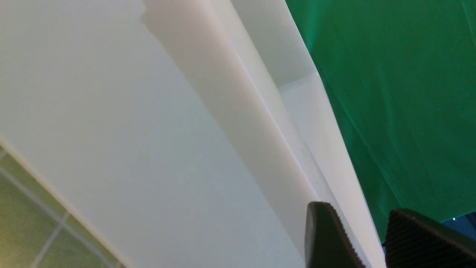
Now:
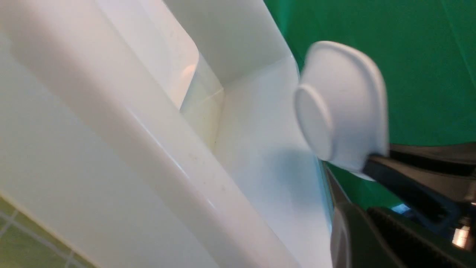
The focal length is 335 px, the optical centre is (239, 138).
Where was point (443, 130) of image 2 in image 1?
[464, 155]
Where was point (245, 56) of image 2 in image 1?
[271, 72]
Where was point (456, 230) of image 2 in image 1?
out of view
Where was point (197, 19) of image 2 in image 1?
hidden
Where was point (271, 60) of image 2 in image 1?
[297, 77]
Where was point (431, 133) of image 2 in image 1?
[452, 158]
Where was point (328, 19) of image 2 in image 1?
[354, 39]
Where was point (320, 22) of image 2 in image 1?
[346, 42]
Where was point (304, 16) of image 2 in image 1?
[331, 36]
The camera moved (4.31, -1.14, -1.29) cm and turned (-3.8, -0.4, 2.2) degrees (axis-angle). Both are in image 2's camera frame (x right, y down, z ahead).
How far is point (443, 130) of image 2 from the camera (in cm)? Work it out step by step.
Match in image 1: (464, 155)
Lens distortion: small
With the camera's turn undone = (464, 155) rotated by (3.8, 0.4, -2.2) degrees = (467, 124)
Disparity in x = 467 − 443 = 24 px
Pixels from centre = 467 − 239 = 228 px
Depth = (focal length × move right − pixels from centre × move ahead) ÷ disparity = (335 × 4.31 − 228 × (-1.29)) ÷ 24 = (1443.85 − (-294.12)) ÷ 24 = 1737.97 ÷ 24 = 72.4 cm
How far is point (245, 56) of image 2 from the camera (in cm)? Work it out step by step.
Match in image 1: (271, 72)
Lens distortion: small
With the camera's turn undone = (271, 72) rotated by (3.8, 0.4, -2.2) degrees = (271, 47)
Disparity in x = 271 − 245 = 26 px
Pixels from centre = 271 − 239 = 32 px
Depth = (focal length × move right − pixels from centre × move ahead) ÷ disparity = (335 × 4.31 − 32 × (-1.29)) ÷ 26 = (1443.85 − (-41.28)) ÷ 26 = 1485.13 ÷ 26 = 57.1 cm
